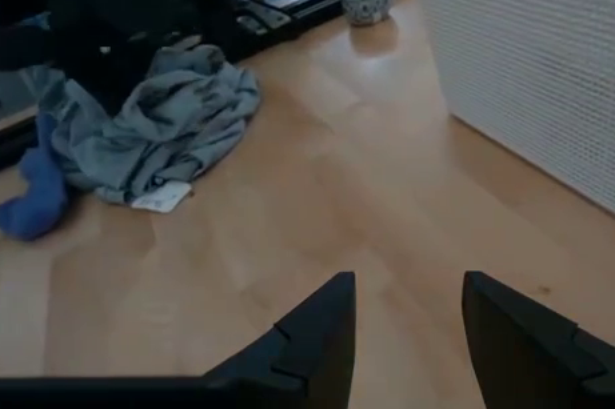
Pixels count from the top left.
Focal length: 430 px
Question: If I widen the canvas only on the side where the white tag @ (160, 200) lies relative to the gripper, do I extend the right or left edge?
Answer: left

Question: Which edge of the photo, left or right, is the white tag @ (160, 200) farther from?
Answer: right

